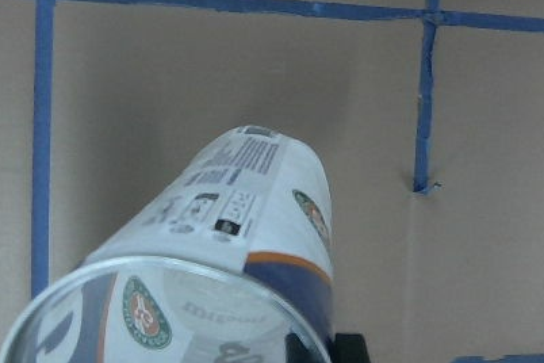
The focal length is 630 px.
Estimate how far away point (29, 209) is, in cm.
38.0
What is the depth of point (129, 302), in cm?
19.8
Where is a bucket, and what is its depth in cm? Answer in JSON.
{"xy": [192, 324], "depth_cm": 21.0}
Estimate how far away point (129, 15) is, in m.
0.383
